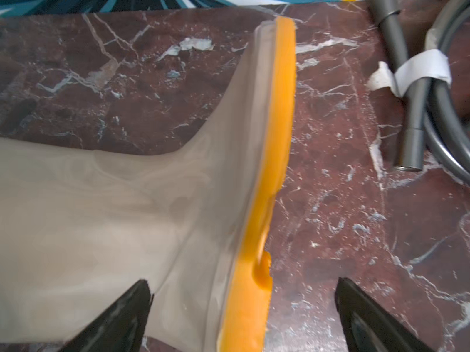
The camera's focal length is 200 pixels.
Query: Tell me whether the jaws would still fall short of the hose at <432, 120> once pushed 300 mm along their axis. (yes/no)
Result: no
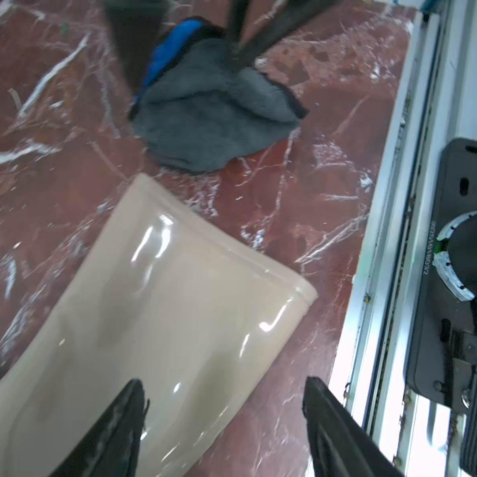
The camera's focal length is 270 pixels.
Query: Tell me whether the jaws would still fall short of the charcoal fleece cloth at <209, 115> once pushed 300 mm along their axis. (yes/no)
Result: no
